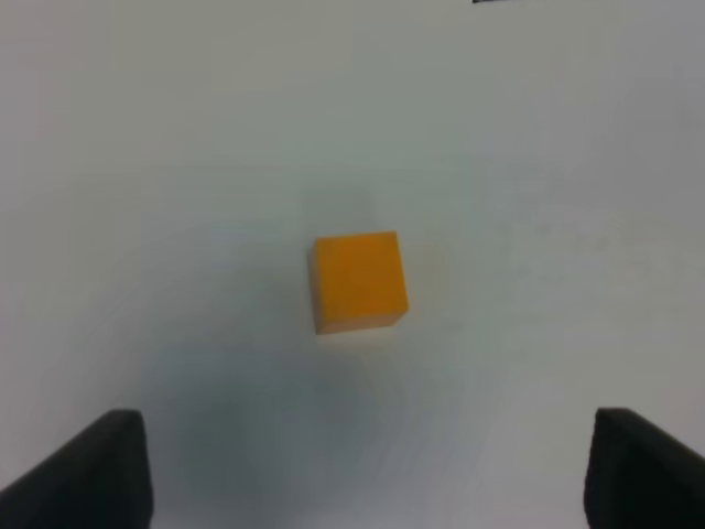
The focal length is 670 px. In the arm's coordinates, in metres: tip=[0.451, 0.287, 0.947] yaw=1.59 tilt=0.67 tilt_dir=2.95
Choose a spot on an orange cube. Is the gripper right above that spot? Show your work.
Orange cube: at (358, 289)
Spot straight below the gripper: (292, 437)
Offset right in the picture ≈ 0.026 m
Offset up in the picture ≈ 0.066 m
Picture right, in the arm's axes = (cos(yaw), sin(yaw)) = (cos(1.59), sin(1.59)) = (-0.019, 1.000)
Picture up, in the arm's axes = (-sin(yaw), cos(yaw)) = (-1.000, -0.019)
Move = offset right × picture right + offset up × picture up = 0.026 × (-0.019, 1.000) + 0.066 × (-1.000, -0.019) = (-0.066, 0.025) m
Goal = tip + move = (0.451, 0.287) + (-0.066, 0.025) = (0.385, 0.312) m
Length of the move = √((-0.066)² + 0.025²) = 0.071 m
Lined up (within 0.02 m)? 0.071 ≥ 0.02, so no
